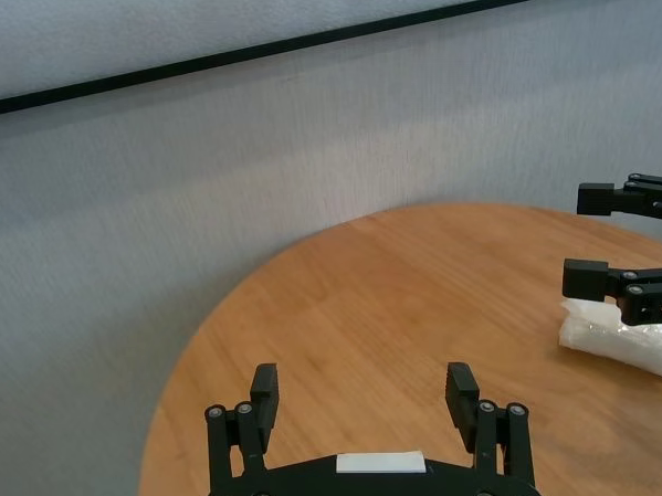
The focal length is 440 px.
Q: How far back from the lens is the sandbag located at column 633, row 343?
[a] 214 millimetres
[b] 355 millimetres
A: b
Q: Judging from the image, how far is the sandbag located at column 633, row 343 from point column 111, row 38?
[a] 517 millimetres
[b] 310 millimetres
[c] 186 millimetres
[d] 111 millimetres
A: a
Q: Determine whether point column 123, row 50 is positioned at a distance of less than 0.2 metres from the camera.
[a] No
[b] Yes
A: a
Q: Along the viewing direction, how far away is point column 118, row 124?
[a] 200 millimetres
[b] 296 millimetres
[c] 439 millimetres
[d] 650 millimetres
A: c
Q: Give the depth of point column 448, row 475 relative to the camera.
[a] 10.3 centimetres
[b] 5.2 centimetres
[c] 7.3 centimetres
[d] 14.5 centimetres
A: a
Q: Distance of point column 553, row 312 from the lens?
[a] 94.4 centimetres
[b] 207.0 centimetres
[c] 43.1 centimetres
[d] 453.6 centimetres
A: c
